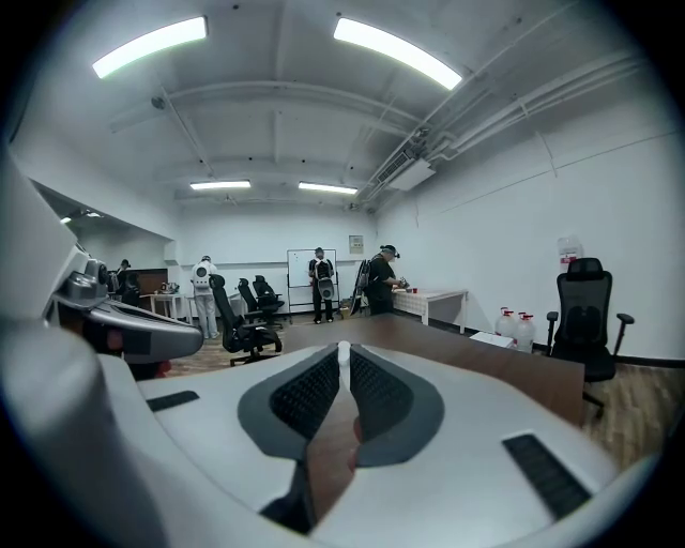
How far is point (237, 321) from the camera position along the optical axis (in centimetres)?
171.7

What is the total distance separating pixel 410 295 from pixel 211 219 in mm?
5494

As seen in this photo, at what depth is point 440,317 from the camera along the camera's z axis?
3.01m

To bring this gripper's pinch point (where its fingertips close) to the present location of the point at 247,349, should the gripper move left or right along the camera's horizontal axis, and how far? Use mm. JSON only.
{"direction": "left", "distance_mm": 1113}

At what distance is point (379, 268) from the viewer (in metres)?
2.31

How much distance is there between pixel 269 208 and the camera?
14.558ft

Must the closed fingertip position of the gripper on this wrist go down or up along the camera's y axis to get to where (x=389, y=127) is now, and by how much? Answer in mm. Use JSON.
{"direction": "up", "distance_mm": 2452}

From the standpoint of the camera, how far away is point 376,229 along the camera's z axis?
5.42 m

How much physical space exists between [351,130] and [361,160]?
88.4 cm

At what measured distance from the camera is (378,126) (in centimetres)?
216.8

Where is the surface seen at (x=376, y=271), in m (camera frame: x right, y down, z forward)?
(0.452, 0.030, 2.310)

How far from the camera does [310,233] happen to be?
482.3 cm

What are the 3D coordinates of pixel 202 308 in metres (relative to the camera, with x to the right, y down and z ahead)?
(-2.921, 0.814, 2.650)

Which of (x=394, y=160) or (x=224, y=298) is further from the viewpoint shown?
(x=394, y=160)

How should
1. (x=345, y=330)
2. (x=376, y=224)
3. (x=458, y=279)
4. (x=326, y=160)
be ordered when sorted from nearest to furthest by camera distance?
(x=345, y=330) < (x=458, y=279) < (x=326, y=160) < (x=376, y=224)

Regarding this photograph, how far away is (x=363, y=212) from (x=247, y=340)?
5035mm

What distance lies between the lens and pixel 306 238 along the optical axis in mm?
4776

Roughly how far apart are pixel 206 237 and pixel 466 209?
6311 mm

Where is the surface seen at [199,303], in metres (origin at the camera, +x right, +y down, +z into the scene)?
(-2.965, 0.699, 2.614)

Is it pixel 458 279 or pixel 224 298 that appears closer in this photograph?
pixel 224 298

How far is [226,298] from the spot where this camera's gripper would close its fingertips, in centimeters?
222.8

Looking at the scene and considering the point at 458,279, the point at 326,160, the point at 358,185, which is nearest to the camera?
the point at 458,279

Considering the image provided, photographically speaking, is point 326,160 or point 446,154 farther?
point 326,160

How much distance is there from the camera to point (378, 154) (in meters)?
3.12

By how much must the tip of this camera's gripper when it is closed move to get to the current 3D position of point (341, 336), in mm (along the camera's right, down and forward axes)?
(-11, 356, 831)

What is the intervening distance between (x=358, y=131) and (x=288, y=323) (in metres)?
4.48

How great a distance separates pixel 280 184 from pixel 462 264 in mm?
4604
